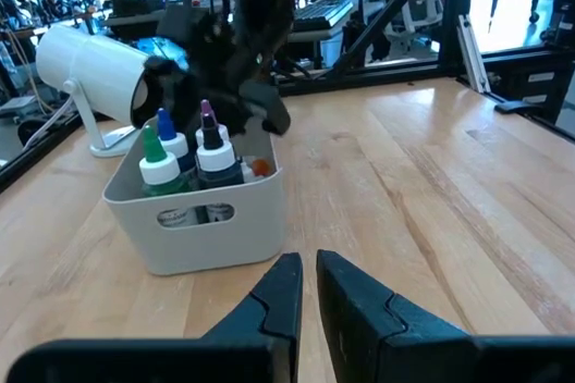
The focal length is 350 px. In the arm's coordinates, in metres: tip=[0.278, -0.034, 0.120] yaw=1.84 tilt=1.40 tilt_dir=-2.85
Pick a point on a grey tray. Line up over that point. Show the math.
Grey tray: pixel (207, 234)
Spot straight below the gripper: below the image
Offset right in the image ~ -0.072 m
Offset up in the image ~ 0.144 m
Image right, in the arm's axes = (cos(yaw), sin(yaw)) = (cos(1.84), sin(1.84)) = (-0.266, 0.964)
Image up, in the arm's axes = (-sin(yaw), cos(yaw)) = (-0.964, -0.266)
Move = offset right * image right + offset up * image up = -0.072 * (-0.266, 0.964) + 0.144 * (-0.964, -0.266) = (-0.120, -0.108) m
Goal = tip + move = (0.278, -0.034) + (-0.120, -0.108) = (0.158, -0.142) m
Distance to move = sqrt((-0.120)**2 + (-0.108)**2) = 0.161 m
Lined up before moving (within 0.02 m)? 0.161 >= 0.02, so no
